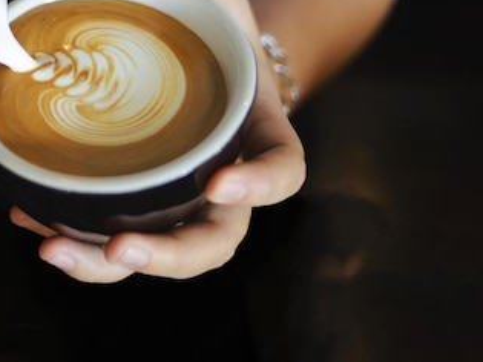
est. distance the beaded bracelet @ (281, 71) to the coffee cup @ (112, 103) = 110 millimetres
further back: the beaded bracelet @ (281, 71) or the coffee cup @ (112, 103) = The beaded bracelet
